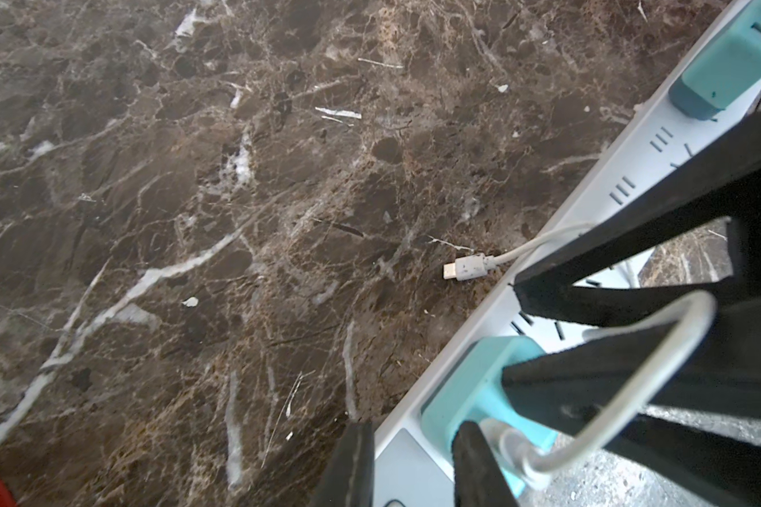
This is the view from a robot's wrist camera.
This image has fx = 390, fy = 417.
- Is the gripper currently to the right of the teal plastic charger cube seen at <747, 49>, so that it must move left? Answer yes or no.
- No.
- How much should the hand move up or down, in its own frame, to line up with the teal plastic charger cube seen at <747, 49> in inches? Tell me briefly.
- Target offset 2.9 inches up.
- What is the depth gap between the gripper fingertips and the teal plastic charger cube seen at <747, 49>, along the approach direction only in inches? Tell me briefly.
- 5.1 inches forward.
